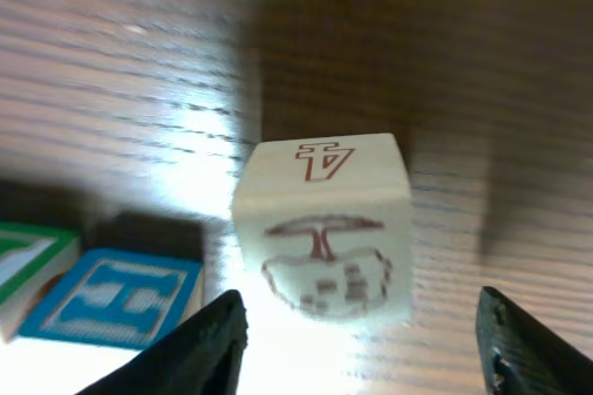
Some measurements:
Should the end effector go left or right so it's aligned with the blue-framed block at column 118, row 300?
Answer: left
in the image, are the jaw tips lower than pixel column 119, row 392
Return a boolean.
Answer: False
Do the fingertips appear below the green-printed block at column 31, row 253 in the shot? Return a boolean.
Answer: True
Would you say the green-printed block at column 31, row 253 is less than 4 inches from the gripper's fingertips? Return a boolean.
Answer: True
